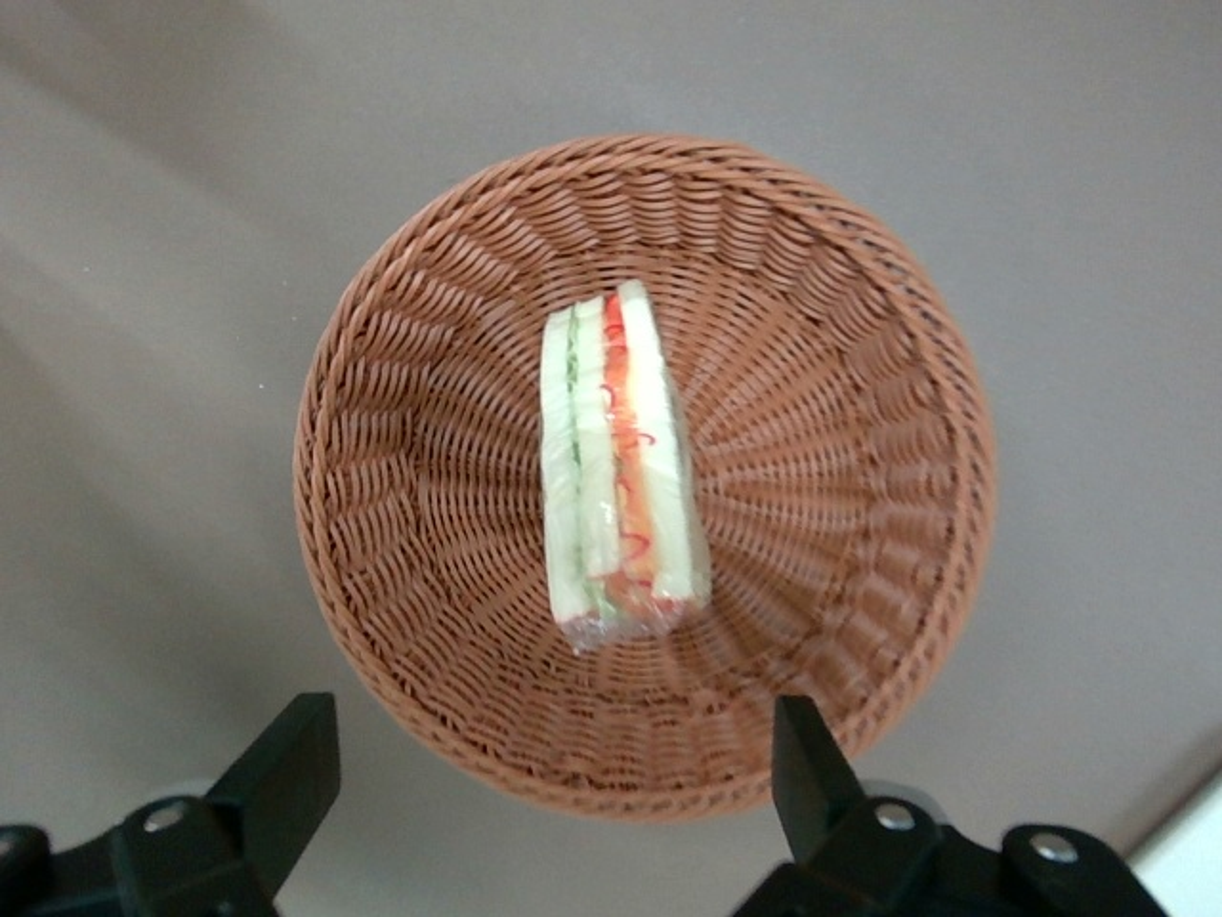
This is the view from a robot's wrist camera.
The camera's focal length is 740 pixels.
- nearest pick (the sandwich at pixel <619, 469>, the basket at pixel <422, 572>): The sandwich.
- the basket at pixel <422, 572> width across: 29.1 centimeters.
